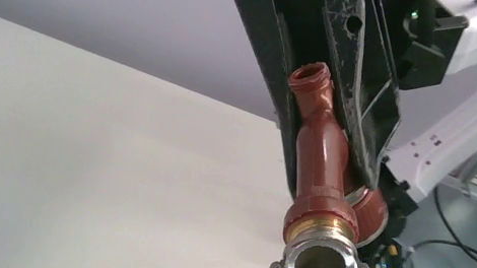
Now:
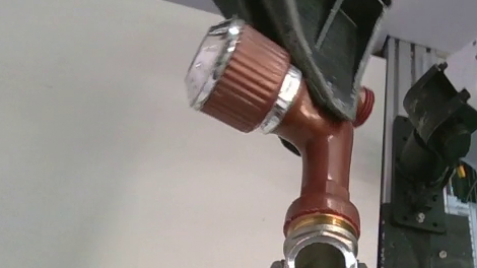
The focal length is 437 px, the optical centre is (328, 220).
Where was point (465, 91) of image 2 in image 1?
[405, 183]
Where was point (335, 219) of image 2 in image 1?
moved
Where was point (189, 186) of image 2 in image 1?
[138, 245]
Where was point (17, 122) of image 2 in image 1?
out of view
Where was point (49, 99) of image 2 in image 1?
out of view
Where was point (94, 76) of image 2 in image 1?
[51, 129]
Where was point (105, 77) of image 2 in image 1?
[61, 131]
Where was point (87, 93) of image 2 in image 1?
[41, 145]
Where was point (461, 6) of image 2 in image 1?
hidden
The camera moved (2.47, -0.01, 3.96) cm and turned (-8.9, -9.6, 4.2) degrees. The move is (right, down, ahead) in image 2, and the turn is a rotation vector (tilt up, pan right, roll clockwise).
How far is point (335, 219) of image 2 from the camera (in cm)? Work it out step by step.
Same point in image 1: it moved, so can't triangulate
Depth by eye ~ 14.7 cm
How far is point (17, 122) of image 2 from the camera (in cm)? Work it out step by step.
Same point in image 1: out of view, so can't triangulate
Depth by eye ~ 50.9 cm
